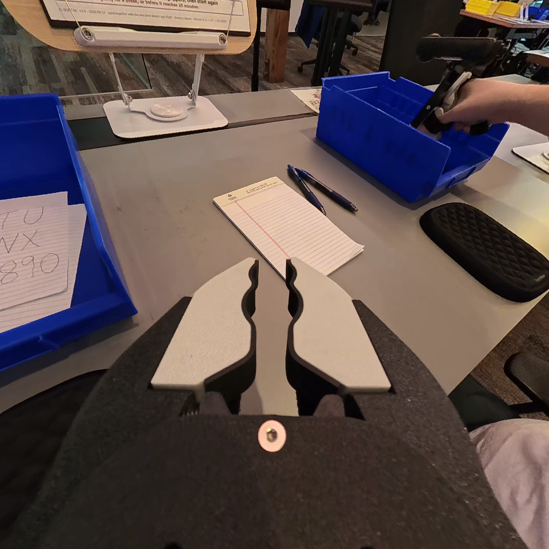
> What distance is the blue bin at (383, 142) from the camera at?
399 millimetres or so.
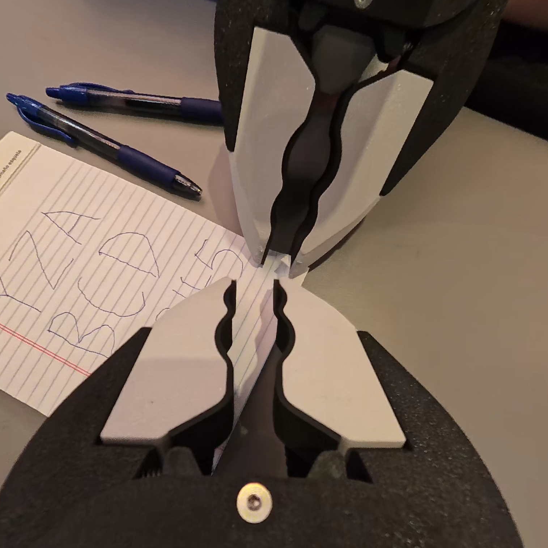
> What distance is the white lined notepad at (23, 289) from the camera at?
150 millimetres or so.
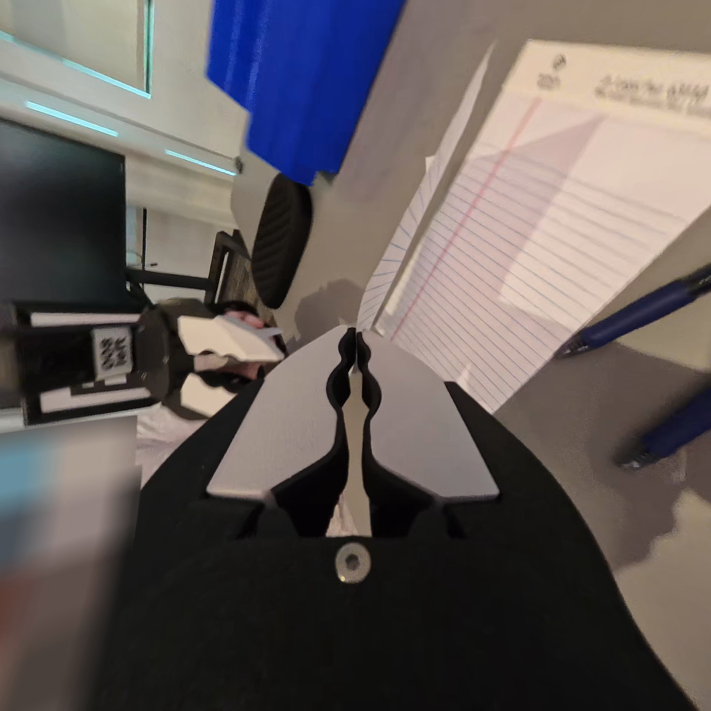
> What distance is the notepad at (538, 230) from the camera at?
169 millimetres or so.
